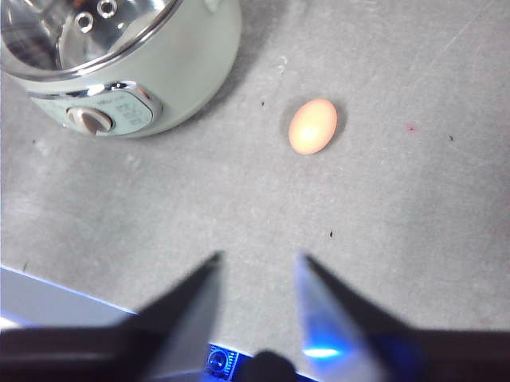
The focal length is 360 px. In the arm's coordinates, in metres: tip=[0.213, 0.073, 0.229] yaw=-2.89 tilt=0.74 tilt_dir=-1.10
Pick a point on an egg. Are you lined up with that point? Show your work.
Egg: pixel (312, 127)
Where the gripper would land if lowered straight down: (304, 295)
Offset right in the picture ≈ 0.016 m
Offset up in the picture ≈ 0.155 m
Picture right, in the arm's axes = (cos(yaw), sin(yaw)) = (cos(-2.89), sin(-2.89)) = (-0.969, -0.249)
Picture up, in the arm's axes = (-sin(yaw), cos(yaw)) = (0.249, -0.969)
Move = offset right · picture right + offset up · picture up = 0.016 · (-0.969, -0.249) + 0.155 · (0.249, -0.969) = (0.023, -0.154) m
Goal = tip + move = (0.213, 0.073) + (0.023, -0.154) = (0.236, -0.081) m
Distance to move = √(0.023² + (-0.154)²) = 0.156 m
Lined up (within 0.02 m)? 0.156 ≥ 0.02, so no
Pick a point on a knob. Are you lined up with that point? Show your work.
Knob: pixel (91, 121)
Where the gripper would land if lowered straight down: (304, 295)
Offset right in the picture ≈ -0.187 m
Offset up in the picture ≈ 0.152 m
Picture right, in the arm's axes = (cos(yaw), sin(yaw)) = (cos(-2.89), sin(-2.89)) = (-0.969, -0.249)
Picture up, in the arm's axes = (-sin(yaw), cos(yaw)) = (0.249, -0.969)
Move = offset right · picture right + offset up · picture up = -0.187 · (-0.969, -0.249) + 0.152 · (0.249, -0.969) = (0.219, -0.101) m
Goal = tip + move = (0.213, 0.073) + (0.219, -0.101) = (0.432, -0.028) m
Distance to move = √(0.219² + (-0.101)²) = 0.241 m
Lined up (within 0.02 m)? 0.241 ≥ 0.02, so no
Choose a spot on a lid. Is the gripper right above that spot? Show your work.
Lid: pixel (53, 39)
Where the gripper would land if lowered straight down: (304, 295)
Offset right in the picture ≈ -0.278 m
Offset up in the picture ≈ 0.286 m
Picture right, in the arm's axes = (cos(yaw), sin(yaw)) = (cos(-2.89), sin(-2.89)) = (-0.969, -0.249)
Picture up, in the arm's axes = (-sin(yaw), cos(yaw)) = (0.249, -0.969)
Move = offset right · picture right + offset up · picture up = -0.278 · (-0.969, -0.249) + 0.286 · (0.249, -0.969) = (0.341, -0.208) m
Goal = tip + move = (0.213, 0.073) + (0.341, -0.208) = (0.554, -0.135) m
Distance to move = √(0.341² + (-0.208)²) = 0.399 m
Lined up (within 0.02 m)? 0.399 ≥ 0.02, so no
